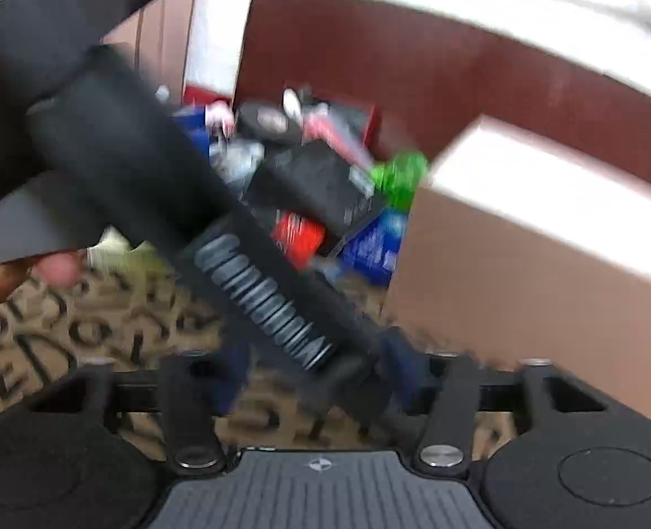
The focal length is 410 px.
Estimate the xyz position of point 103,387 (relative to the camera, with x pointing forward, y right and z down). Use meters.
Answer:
(0.076, -0.046, 0.026)

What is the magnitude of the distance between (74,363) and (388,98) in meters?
0.461

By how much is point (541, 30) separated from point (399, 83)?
201 millimetres

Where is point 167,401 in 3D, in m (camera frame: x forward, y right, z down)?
(0.075, -0.031, 0.027)

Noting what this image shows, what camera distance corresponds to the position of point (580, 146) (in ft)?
1.354

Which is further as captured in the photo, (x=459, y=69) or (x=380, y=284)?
(x=459, y=69)

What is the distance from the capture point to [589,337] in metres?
0.243

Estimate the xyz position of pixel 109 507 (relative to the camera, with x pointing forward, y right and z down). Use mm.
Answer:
(43, -28, 33)

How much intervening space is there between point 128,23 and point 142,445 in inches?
23.45

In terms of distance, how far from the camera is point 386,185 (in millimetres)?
431

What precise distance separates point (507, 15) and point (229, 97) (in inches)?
15.92

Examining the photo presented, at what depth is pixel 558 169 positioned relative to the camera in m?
0.389

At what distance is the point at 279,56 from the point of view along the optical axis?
1.790ft

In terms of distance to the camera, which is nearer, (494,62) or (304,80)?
(494,62)

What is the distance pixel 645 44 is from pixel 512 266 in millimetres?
393

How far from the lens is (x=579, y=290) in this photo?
23.3 cm

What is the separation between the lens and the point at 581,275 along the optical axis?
0.227m

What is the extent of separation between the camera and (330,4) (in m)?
0.482

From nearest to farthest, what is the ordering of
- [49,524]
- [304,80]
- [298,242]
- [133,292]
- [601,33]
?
[49,524], [133,292], [298,242], [601,33], [304,80]

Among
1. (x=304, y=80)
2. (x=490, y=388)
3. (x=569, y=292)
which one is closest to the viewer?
(x=490, y=388)

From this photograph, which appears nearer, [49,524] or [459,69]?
[49,524]

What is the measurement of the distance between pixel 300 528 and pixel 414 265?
253 mm

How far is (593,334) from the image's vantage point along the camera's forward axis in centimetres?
24.1
